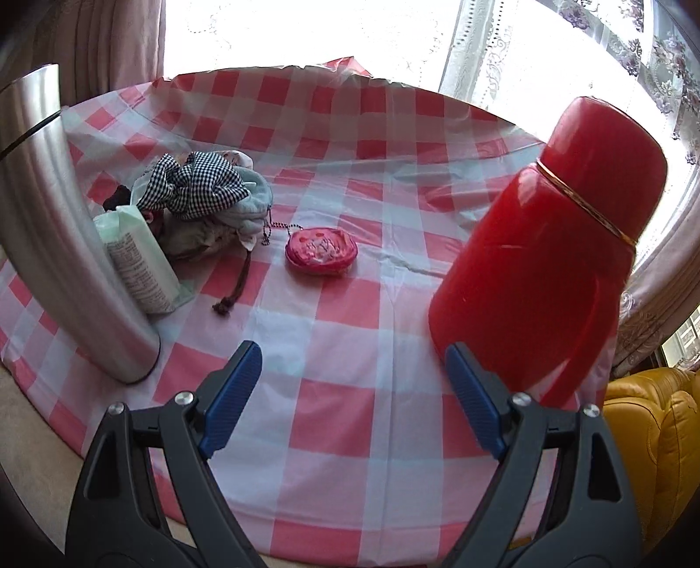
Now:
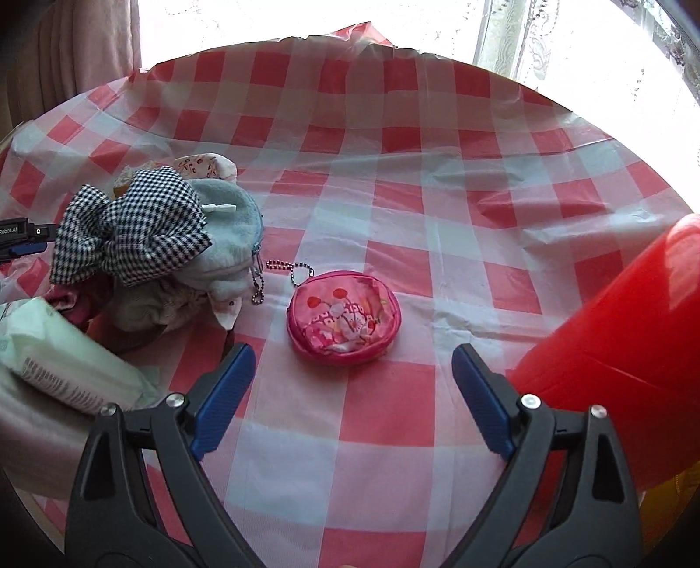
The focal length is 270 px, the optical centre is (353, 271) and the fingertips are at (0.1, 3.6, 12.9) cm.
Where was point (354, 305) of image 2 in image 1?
[328, 239]
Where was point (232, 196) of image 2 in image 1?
[252, 177]
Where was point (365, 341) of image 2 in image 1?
[333, 258]
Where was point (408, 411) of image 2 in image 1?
[362, 306]
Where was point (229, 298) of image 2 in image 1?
[251, 233]
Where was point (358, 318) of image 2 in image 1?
[330, 246]
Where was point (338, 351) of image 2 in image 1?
[317, 262]
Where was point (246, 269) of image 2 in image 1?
[262, 219]
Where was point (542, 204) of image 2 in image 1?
[474, 194]
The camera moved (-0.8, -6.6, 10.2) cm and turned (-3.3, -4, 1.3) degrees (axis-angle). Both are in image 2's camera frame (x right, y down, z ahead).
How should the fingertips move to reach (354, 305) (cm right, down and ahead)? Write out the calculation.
In image 1: (328, 239)
Lens distortion: small
With the camera's turn undone = (328, 239) rotated by (3.3, 4, -1.3) degrees = (346, 224)
Disparity in y = 224 − 305 = -81 px
Pixels from centre = 224 − 271 = -47 px
Depth = (focal length × move down − pixels from centre × move ahead) ÷ disparity = (270 × (-6.6) − (-47) × 10.2) ÷ (-81) = (-1782 − (-479.4)) ÷ (-81) = -1302.6 ÷ (-81) = 16.1 cm
Right of the camera = (x − centre x) × depth ÷ focal length = (354 − 353) × 16.1 ÷ 270 = 0.1 cm
Down from the camera = (y − centre y) × depth ÷ focal length = (305 − 271) × 16.1 ÷ 270 = 2.0 cm
Offset = (right, down, depth) − fingertips = (0.1, 2.0, 16.1) − (0.1, 3.6, 12.9) = (0.0, -1.6, 3.2) cm
If I closed now, would that point be between the fingertips? no
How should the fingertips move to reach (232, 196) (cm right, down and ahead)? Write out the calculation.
In image 1: (252, 177)
Lens distortion: large, but it has little effect on this depth
With the camera's turn undone = (252, 177) rotated by (3.3, 4, -1.3) degrees = (269, 164)
Disparity in x = 269 − 232 = 37 px
Pixels from centre = 269 − 353 = -84 px
Depth = (focal length × move right − pixels from centre × move ahead) ÷ disparity = (270 × (-0.8) − (-84) × 10.2) ÷ 37 = (-216 − (-856.8)) ÷ 37 = 640.8 ÷ 37 = 17.3 cm
Right of the camera ≈ -8.7 cm
Down from the camera ≈ -5.4 cm
Offset = (right, down, depth) − fingertips = (-8.7, -5.4, 17.3) − (0.1, 3.6, 12.9) = (-8.8, -9.0, 4.4) cm
If I closed now, would that point be between the fingertips? no
